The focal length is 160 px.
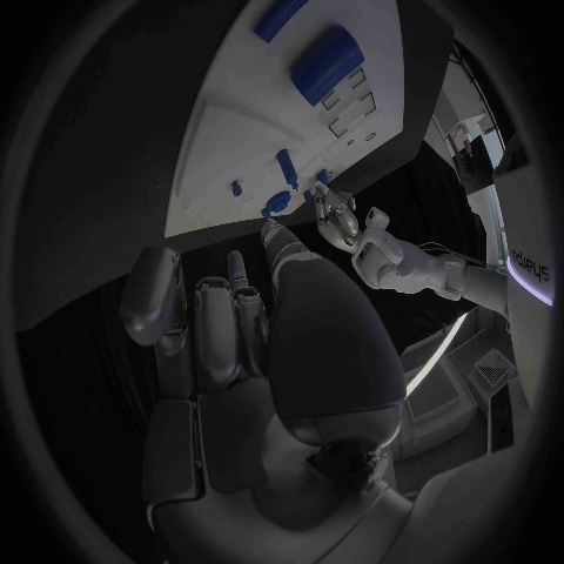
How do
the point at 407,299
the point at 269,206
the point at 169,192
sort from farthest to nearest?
the point at 407,299 > the point at 269,206 > the point at 169,192

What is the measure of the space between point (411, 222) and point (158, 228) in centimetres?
146.1

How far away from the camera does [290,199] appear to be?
393 millimetres

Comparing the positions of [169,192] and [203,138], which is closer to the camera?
[203,138]

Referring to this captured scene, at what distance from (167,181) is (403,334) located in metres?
1.535

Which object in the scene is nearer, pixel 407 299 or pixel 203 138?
pixel 203 138

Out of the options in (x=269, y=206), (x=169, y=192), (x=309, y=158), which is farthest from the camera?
(x=269, y=206)

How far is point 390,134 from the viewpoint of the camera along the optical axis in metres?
0.240

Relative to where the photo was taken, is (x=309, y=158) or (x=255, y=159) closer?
(x=255, y=159)

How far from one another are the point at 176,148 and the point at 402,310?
54.73 inches

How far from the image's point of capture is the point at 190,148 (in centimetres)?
11.1

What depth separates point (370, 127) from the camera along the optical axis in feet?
0.654

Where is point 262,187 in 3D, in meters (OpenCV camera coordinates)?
(-0.027, -0.134, 0.265)

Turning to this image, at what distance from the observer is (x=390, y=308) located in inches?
38.45

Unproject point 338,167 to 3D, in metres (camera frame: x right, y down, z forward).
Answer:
(0.145, -0.214, 0.321)

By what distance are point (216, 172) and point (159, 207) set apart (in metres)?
0.095

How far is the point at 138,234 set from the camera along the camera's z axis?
0.186 m

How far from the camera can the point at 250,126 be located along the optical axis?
127mm

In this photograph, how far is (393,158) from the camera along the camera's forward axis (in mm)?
387

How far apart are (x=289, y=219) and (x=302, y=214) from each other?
0.205ft

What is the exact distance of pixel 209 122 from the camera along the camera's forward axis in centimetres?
9.9

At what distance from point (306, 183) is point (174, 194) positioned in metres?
0.278

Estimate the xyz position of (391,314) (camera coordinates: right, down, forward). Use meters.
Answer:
(0.850, 0.199, 0.988)
